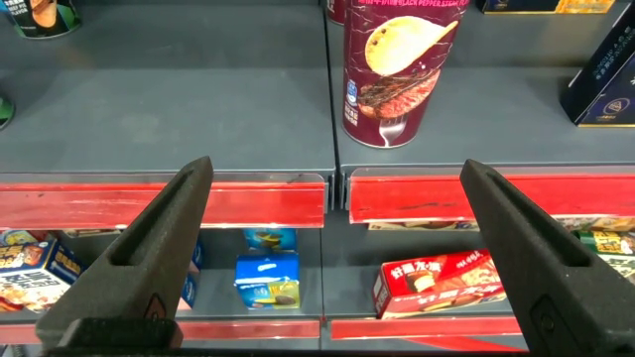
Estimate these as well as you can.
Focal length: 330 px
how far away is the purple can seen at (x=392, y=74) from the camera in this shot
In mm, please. ~206 mm
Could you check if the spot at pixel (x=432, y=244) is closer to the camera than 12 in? no
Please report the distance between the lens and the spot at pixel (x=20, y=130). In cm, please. ~27.8 cm
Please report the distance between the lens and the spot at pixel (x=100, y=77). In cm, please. ~31.9 cm
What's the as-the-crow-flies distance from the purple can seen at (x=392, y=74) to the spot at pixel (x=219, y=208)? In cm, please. ~15.7 cm
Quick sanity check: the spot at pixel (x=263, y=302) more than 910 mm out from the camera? no
